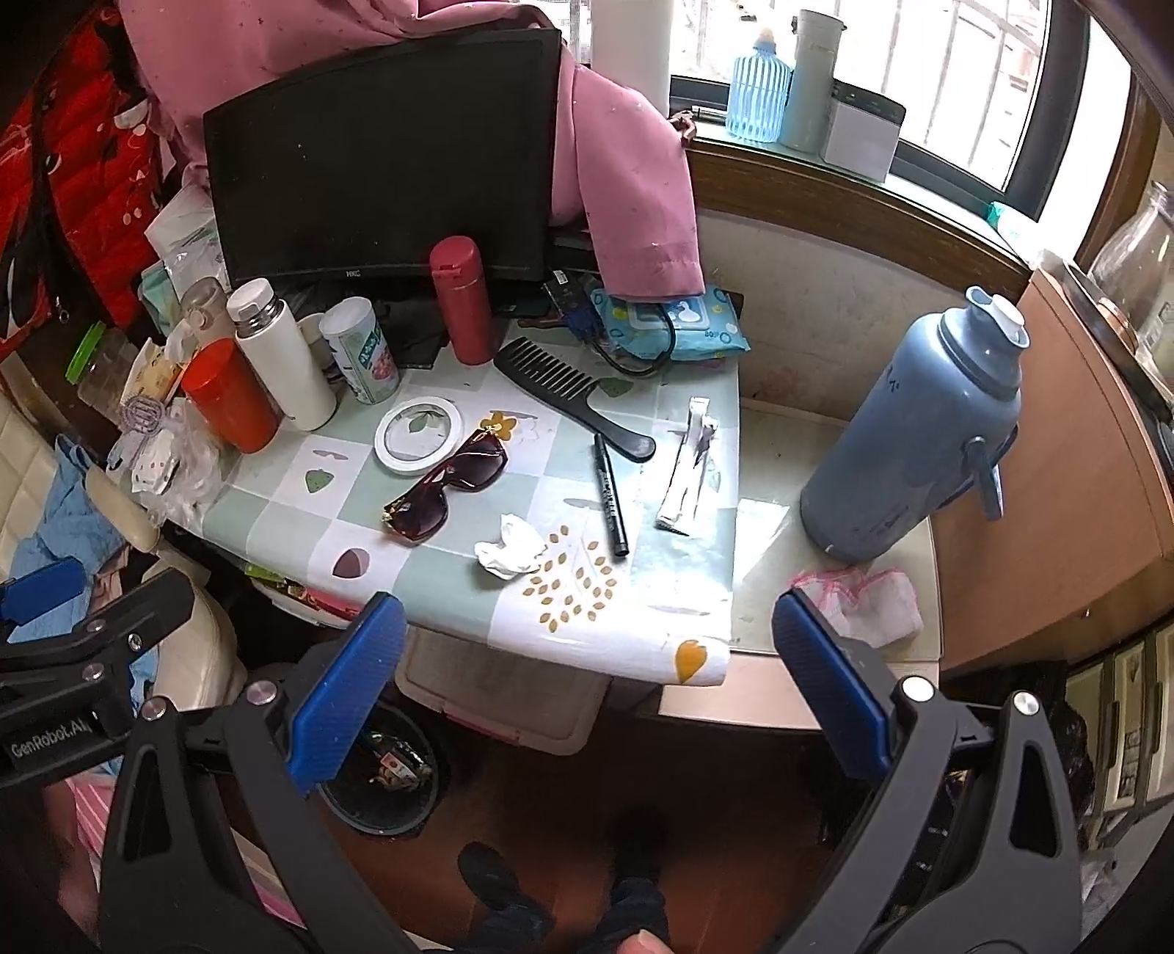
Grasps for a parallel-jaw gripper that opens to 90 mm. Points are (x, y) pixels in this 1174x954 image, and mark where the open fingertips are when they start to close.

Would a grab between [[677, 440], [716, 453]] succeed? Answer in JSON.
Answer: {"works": true}

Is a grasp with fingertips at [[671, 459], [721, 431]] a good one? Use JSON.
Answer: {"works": false, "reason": "slips"}

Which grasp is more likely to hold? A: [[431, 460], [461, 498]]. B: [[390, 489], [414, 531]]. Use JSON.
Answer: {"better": "A", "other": "slips"}

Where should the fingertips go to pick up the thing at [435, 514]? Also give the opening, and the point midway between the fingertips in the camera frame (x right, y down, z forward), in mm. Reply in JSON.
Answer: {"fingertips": [[435, 462], [462, 496]], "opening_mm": 54, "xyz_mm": [-139, 8, 440]}

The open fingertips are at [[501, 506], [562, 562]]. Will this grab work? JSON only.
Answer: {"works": false, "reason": "slips"}

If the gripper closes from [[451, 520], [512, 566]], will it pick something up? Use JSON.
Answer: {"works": false, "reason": "finger_hits_object"}

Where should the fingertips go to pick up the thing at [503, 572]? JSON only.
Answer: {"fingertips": [[483, 587], [528, 511]]}

